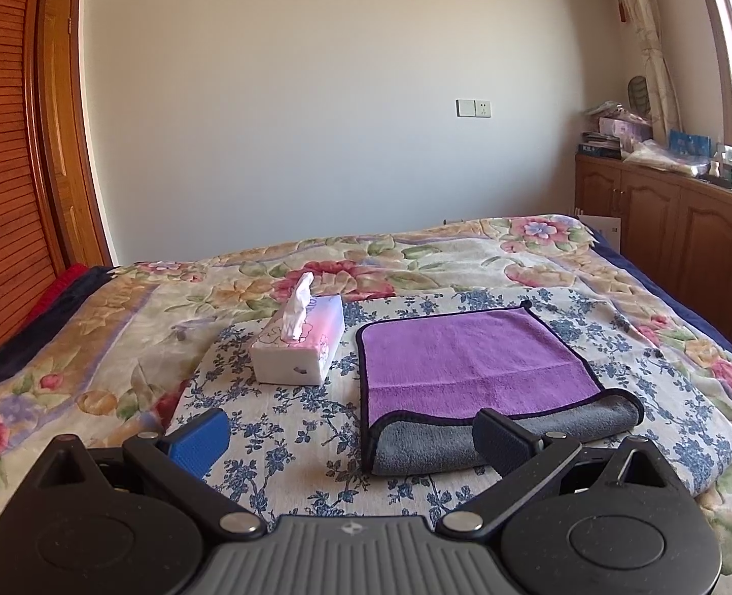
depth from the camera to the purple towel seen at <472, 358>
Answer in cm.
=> around 46.9 centimeters
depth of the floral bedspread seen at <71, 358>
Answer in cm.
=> around 52.2 centimeters
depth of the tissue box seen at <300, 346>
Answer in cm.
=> around 43.5 centimeters
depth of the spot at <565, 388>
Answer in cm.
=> around 38.9 centimeters
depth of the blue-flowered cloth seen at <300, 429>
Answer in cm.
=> around 37.8 centimeters
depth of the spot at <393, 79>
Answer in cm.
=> around 152.1 centimeters
